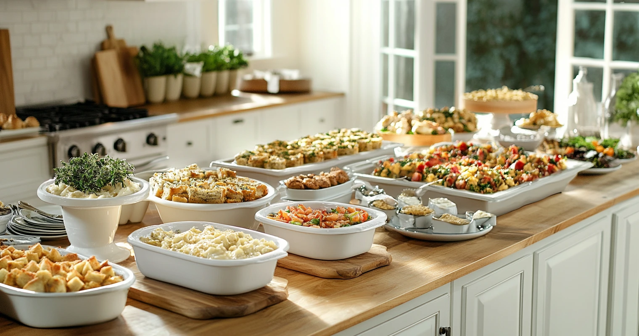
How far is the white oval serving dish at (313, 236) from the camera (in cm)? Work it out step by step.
Endpoints: (255, 215), (384, 225)
True size ≈ 34.3 cm
Size in pixels = √((384 - 255)² + (225 - 215)²) = 129 px
Focal length ≈ 680 px
Distance = focal length · true size / size in pixels = 680 · 34.3 / 129 = 180.8 cm
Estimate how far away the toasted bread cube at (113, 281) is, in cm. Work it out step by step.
Endpoints: (101, 284), (123, 278)
True size ≈ 4.7 cm
Size in pixels = √((123 - 101)² + (284 - 278)²) = 23 px
Distance = focal length · true size / size in pixels = 680 · 4.7 / 23 = 139.0 cm
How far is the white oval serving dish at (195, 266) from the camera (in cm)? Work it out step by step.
Endpoints: (127, 242), (276, 266)
True size ≈ 34.8 cm
Size in pixels = √((276 - 127)² + (266 - 242)²) = 151 px
Distance = focal length · true size / size in pixels = 680 · 34.8 / 151 = 156.7 cm
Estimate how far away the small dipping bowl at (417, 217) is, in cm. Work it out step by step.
Endpoints: (396, 214), (433, 214)
True size ≈ 11.4 cm
Size in pixels = 433 - 396 = 37 px
Distance = focal length · true size / size in pixels = 680 · 11.4 / 37 = 209.5 cm
